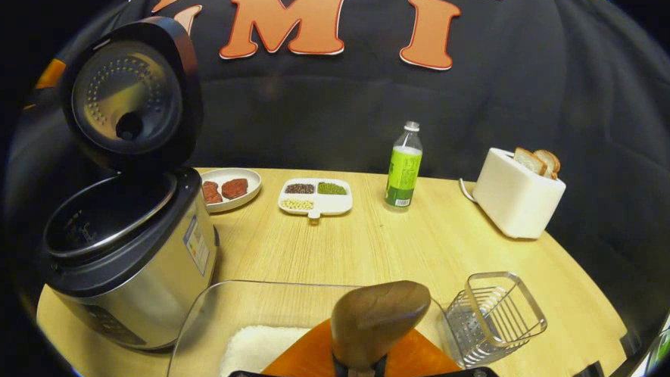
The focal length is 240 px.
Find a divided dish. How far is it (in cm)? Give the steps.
Location: (314, 197)
Edges: (278, 198), (352, 198)
Size in pixels = 352 - 278 = 74 px
Physical size: about 16.2 cm
Depth = focal length * physical size / size in pixels = 240 * 16.2 / 74 = 52.5 cm
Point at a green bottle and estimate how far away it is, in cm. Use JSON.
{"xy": [403, 166], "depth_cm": 45.6}
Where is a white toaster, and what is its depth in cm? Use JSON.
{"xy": [518, 192], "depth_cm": 39.9}
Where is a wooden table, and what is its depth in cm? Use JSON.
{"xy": [401, 249], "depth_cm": 39.2}
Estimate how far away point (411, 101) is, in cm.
60.6
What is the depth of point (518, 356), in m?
0.19
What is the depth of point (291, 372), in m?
0.07
